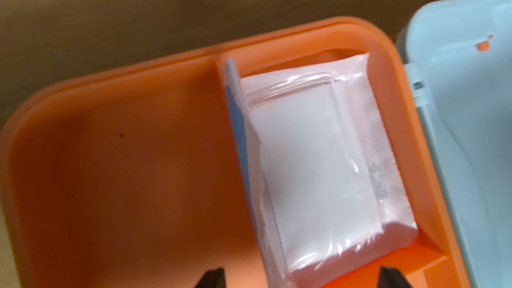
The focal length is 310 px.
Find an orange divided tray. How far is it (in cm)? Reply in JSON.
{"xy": [124, 200], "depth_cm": 13.0}
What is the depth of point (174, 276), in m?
0.131
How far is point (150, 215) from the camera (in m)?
0.131
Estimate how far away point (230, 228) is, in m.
0.138
